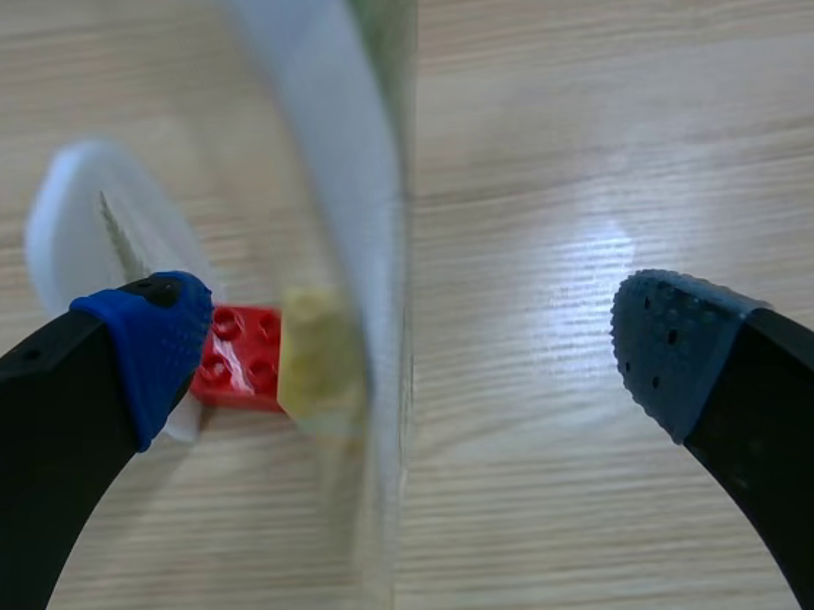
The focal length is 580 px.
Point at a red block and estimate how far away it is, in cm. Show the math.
Location: (238, 373)
Endpoints: (236, 406), (241, 306)
Span in pixels = sqrt((241 - 236)**2 + (406 - 306)**2) = 100 px
Physical span ~ 3.4 cm
Depth = focal length * physical span / span in pixels = 580 * 3.4 / 100 = 19.7 cm
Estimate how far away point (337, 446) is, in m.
0.195
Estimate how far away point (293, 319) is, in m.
0.204
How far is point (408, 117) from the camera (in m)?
0.254
